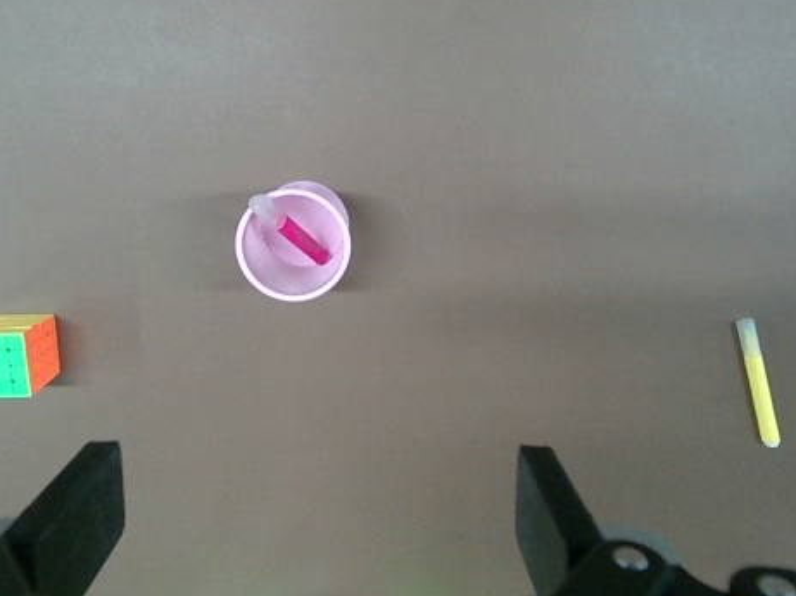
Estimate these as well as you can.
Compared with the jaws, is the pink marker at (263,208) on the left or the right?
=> Left.
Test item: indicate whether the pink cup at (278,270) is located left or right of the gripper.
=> Left.
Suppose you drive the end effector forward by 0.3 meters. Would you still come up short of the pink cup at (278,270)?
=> Yes.
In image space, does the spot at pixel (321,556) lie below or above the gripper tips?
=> Below.
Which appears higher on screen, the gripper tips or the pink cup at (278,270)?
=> The pink cup at (278,270).
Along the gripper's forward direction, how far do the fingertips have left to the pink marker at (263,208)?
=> 34.7 centimeters.
